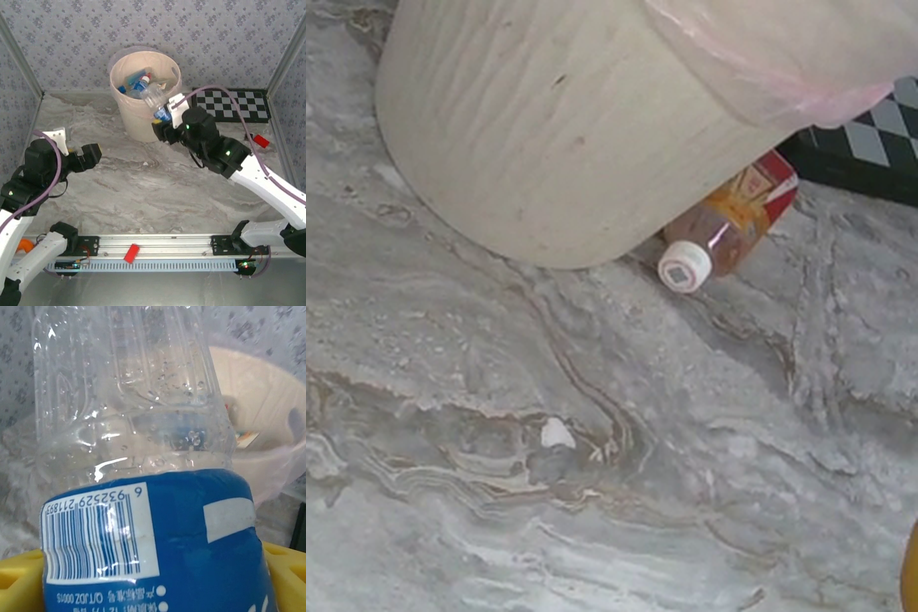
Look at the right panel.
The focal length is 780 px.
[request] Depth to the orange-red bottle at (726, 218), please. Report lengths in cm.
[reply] Around 51.4 cm
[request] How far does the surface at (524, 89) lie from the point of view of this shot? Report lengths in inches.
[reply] Around 14.1 in
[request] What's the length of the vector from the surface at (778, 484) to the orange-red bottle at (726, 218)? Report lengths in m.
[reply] Around 0.171 m
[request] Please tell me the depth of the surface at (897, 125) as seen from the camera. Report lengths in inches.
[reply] Around 27.8 in
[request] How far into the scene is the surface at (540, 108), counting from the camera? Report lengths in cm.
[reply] Around 36.4 cm
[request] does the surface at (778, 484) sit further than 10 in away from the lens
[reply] Yes
